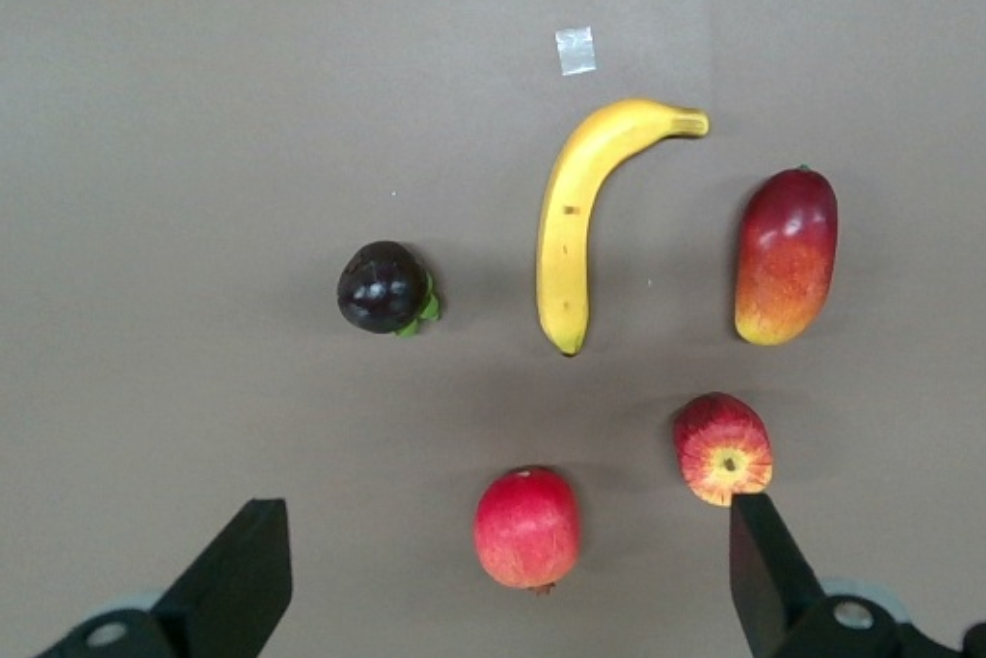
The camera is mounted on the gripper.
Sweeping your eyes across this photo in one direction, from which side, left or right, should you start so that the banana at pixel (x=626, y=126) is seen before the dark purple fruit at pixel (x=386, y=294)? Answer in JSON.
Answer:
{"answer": "right"}
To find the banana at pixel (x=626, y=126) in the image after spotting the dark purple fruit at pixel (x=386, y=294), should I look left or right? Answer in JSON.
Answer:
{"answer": "right"}
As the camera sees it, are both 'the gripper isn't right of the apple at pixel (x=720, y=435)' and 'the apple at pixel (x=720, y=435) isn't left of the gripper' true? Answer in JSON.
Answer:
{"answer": "yes"}
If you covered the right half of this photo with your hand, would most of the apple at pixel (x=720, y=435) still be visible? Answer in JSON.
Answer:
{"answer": "no"}
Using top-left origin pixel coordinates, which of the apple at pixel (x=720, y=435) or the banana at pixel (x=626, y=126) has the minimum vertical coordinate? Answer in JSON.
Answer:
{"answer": "the banana"}
